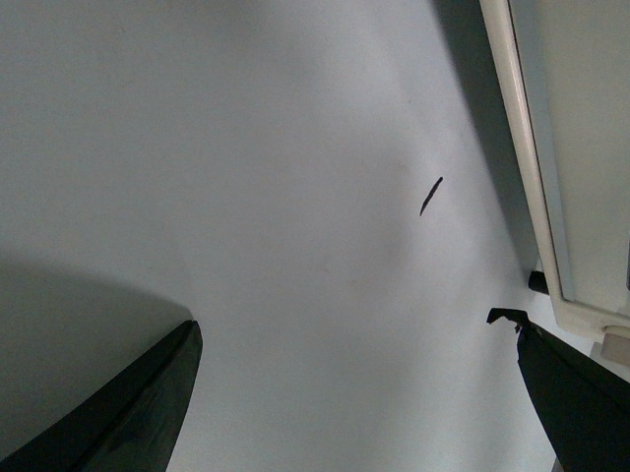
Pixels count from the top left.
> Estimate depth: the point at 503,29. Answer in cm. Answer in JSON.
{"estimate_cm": 11.9}
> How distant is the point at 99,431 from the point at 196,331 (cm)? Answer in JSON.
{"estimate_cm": 3.3}
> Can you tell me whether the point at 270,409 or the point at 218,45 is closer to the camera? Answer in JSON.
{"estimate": "point at 218,45"}
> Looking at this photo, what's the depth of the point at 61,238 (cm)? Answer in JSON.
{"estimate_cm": 7.5}
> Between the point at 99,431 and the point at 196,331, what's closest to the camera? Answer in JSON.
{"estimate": "point at 99,431"}
